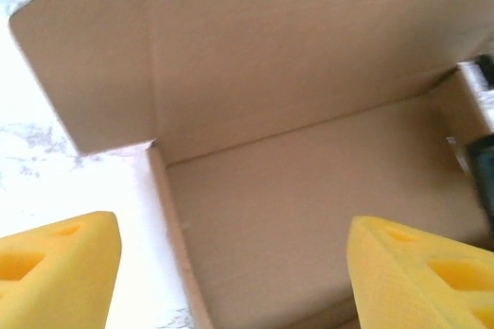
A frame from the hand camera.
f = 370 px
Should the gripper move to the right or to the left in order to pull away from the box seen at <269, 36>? left
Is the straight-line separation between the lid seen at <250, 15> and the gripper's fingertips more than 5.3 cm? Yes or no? yes
